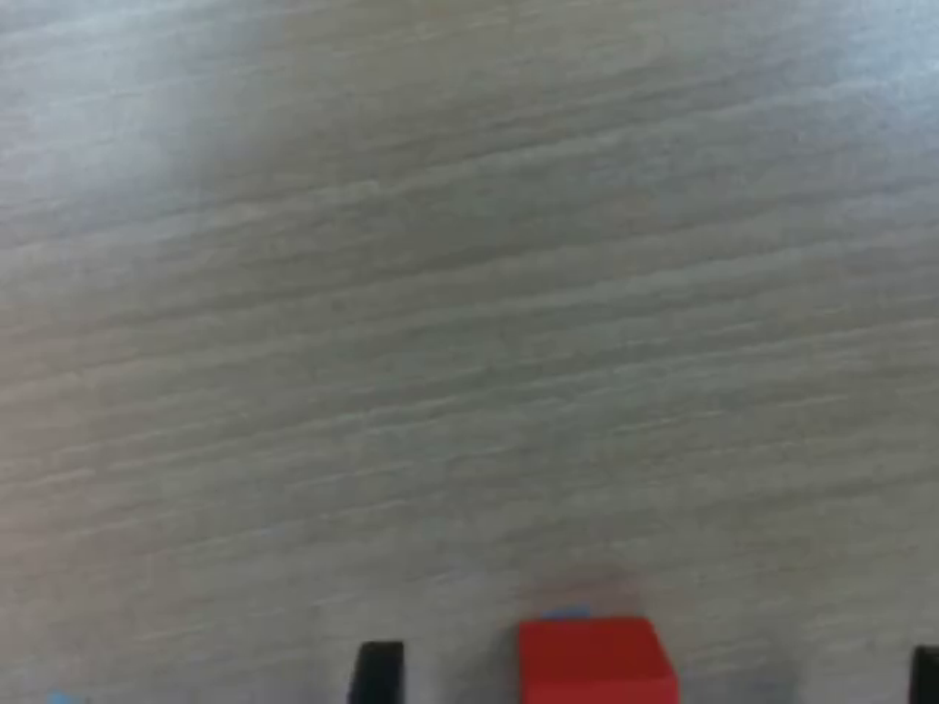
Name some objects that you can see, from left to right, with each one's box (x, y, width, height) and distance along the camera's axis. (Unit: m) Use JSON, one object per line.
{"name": "red cube", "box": [519, 617, 160, 87], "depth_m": 0.156}
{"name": "small blue object", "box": [543, 606, 48, 14], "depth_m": 0.173}

